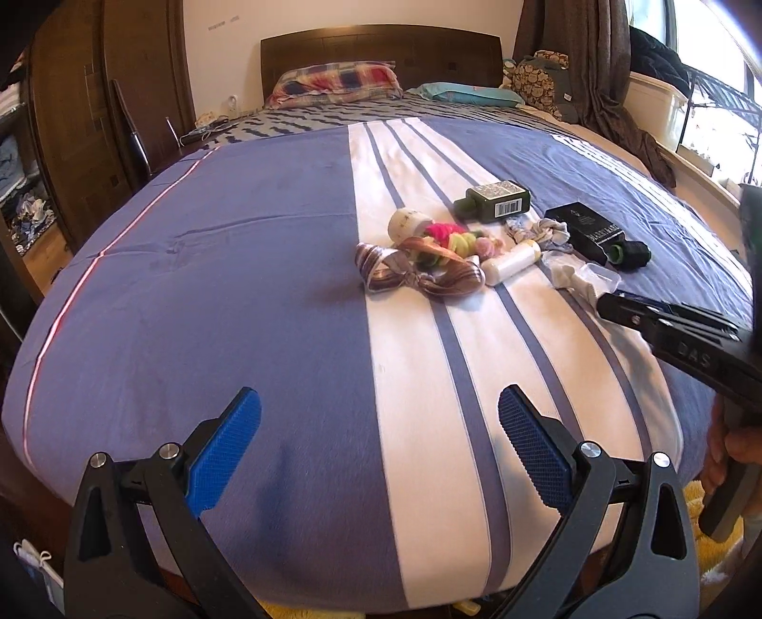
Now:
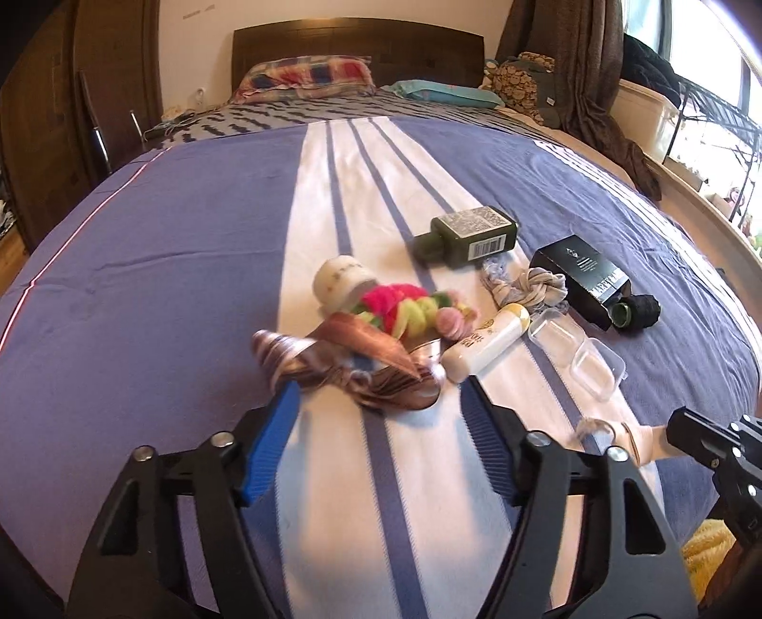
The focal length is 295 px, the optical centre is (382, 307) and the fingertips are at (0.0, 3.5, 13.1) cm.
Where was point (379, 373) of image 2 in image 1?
[438, 277]
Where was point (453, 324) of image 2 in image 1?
[487, 247]
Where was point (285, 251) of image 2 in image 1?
[357, 213]
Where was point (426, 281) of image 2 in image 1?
[465, 230]
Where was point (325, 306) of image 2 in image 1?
[398, 239]
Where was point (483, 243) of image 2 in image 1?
[505, 204]
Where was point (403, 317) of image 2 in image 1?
[453, 242]
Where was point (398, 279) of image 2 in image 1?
[448, 222]
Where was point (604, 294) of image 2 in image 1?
[600, 238]
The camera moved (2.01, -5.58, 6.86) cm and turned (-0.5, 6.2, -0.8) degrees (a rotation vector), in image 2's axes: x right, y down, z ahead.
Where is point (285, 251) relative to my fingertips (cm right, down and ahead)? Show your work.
Same point in image 1: (357, 213)
Lens distortion: small
Corrected for the turn = (357, 213) rotated by (0.5, -6.2, 0.8) degrees = (326, 208)
Disparity in y = 208 - 251 = -43 px
Pixels from centre = 208 - 307 = -99 px
Depth = (focal length · move down - pixels from centre · move ahead) / disparity = (295 · (-5.58) - (-99) · 6.86) / (-43) = (-1646.1 - (-679.14)) / (-43) = -966.96 / (-43) = 22.5 cm
Right of the camera ≈ -7.8 cm
Down from the camera ≈ -4.5 cm
Offset = (right, down, depth) - fingertips = (-7.8, -4.5, 22.5) - (0.0, 3.5, 13.1) = (-7.8, -8.0, 9.4) cm
Between the fingers? no
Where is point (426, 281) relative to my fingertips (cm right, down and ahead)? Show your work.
Same point in image 1: (465, 230)
Lens distortion: too large to triangulate
Estimated depth ≈ 20.3 cm
Right of the camera = (x - centre x) · depth / focal length = (426 - 382) · 20.3 / 295 = 3.0 cm
Down from the camera = (y - centre y) · depth / focal length = (281 - 307) · 20.3 / 295 = -1.8 cm
Offset = (right, down, depth) - fingertips = (3.0, -1.8, 20.3) - (0.0, 3.5, 13.1) = (3.0, -5.3, 7.2) cm
Between the fingers? no
